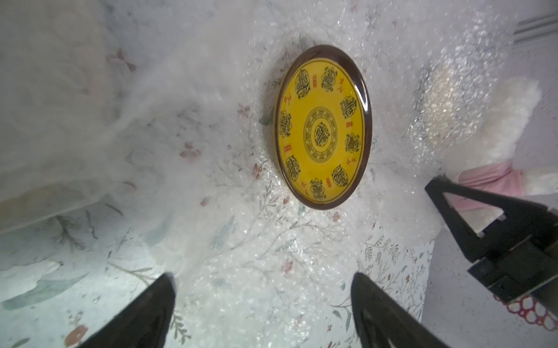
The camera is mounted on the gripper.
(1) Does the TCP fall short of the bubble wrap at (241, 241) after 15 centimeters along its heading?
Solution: No.
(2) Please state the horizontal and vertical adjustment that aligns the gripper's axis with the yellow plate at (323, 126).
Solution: Right 6.0 centimeters, up 3.6 centimeters.
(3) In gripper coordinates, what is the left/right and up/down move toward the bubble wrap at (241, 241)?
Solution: Left 2.0 centimeters, down 3.6 centimeters.
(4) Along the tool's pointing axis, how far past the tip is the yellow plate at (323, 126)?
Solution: Around 14.1 centimeters.
